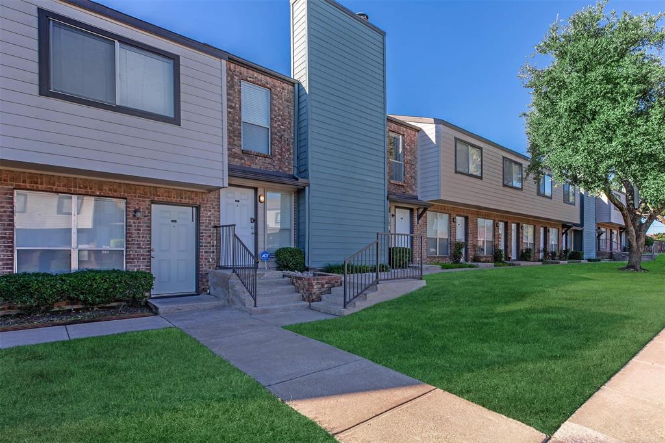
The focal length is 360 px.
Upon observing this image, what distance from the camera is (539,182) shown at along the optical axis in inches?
643

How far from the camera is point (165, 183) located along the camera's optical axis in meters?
7.54

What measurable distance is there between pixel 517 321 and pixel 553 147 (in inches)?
324

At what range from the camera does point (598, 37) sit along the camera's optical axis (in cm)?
1090

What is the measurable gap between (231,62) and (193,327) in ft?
21.1

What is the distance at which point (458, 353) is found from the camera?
4195 millimetres

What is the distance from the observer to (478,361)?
3.92 meters

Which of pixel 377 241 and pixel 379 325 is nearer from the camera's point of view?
pixel 379 325

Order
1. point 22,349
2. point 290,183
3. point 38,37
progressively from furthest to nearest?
point 290,183
point 38,37
point 22,349

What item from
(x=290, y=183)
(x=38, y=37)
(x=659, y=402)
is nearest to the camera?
(x=659, y=402)

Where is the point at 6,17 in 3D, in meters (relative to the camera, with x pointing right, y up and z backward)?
(-5.11, 3.20, -5.63)

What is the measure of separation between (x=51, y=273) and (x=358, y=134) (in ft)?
26.8

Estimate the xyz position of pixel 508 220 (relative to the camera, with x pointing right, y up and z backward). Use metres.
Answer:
(8.92, 0.05, -18.27)

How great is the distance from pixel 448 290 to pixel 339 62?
23.3 ft

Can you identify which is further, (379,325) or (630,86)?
(630,86)

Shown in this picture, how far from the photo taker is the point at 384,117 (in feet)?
38.3

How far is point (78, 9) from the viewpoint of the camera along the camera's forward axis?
6340 mm

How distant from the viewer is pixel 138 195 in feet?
24.8

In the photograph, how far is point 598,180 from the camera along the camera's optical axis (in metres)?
11.3

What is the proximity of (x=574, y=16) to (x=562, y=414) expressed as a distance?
503 inches

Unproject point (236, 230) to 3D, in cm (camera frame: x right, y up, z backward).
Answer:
(-239, -23, -896)

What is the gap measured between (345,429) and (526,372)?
6.73ft

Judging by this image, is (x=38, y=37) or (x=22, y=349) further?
(x=38, y=37)
